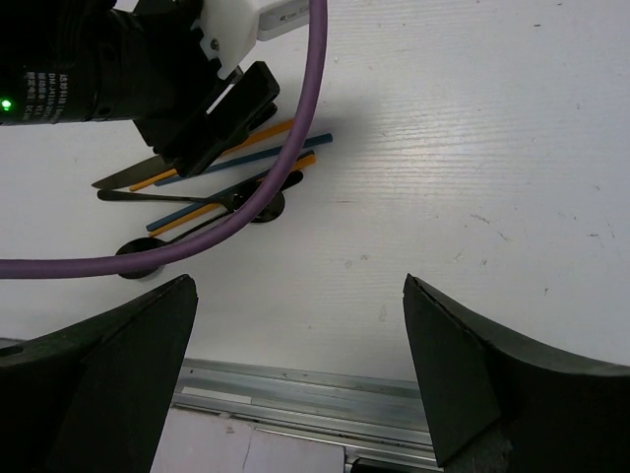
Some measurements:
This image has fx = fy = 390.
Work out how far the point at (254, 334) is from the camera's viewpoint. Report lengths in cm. It's 36.9 cm away.
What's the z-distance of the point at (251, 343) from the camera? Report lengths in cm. It's roughly 37.0 cm from the lens.
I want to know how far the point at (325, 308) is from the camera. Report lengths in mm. Its depth is about 352 mm.
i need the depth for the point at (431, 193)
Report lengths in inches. About 12.9 in.
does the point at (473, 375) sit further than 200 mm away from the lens no
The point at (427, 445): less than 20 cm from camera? no
